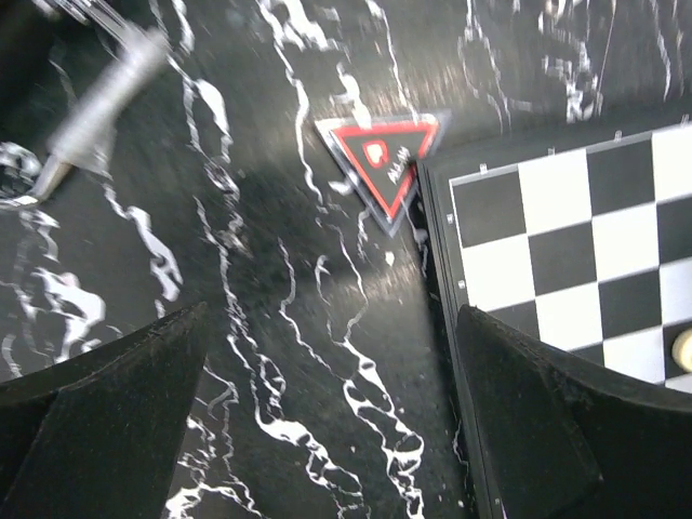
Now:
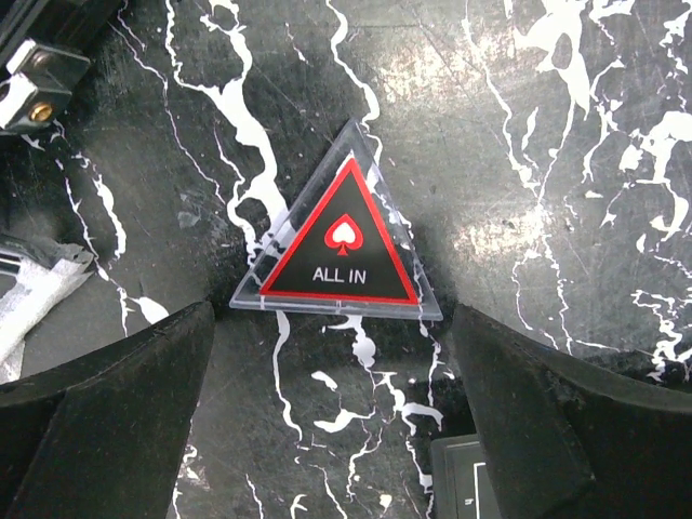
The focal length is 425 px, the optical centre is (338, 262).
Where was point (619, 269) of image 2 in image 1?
[530, 43]
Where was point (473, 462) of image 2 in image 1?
[448, 178]
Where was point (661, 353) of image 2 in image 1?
[571, 109]
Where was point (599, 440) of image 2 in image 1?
on the gripper
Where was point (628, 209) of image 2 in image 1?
out of view
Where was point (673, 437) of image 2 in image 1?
on the gripper
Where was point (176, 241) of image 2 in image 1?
[226, 35]
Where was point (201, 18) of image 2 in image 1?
out of view
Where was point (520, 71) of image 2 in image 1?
out of view
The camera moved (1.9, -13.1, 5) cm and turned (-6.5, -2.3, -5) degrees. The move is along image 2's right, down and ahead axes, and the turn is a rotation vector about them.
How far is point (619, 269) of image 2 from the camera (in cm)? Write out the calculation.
Match in image 1: (530, 43)
Lens distortion: small
With the camera's turn undone = (530, 43) rotated by (6.5, 2.3, 5) degrees = (587, -7)
Parallax in y = -7 - 269 = -276 px
Pixels from centre = -7 - 262 = -269 px
Depth = (focal length * move down - pixels from centre * move ahead) / parallax = (425 * (-13.1) - (-269) * 5) / (-276) = (-5567.5 - (-1345)) / (-276) = -4222.5 / (-276) = 15.3 cm
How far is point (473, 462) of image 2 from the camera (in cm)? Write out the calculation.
Match in image 1: (448, 178)
Lens distortion: small
With the camera's turn undone = (448, 178) rotated by (6.5, 2.3, 5) degrees = (479, 136)
Parallax in y = 136 - 462 = -326 px
Pixels from centre = 136 - 262 = -126 px
Depth = (focal length * move down - pixels from centre * move ahead) / parallax = (425 * (-13.1) - (-126) * 5) / (-326) = (-5567.5 - (-630)) / (-326) = -4937.5 / (-326) = 15.1 cm
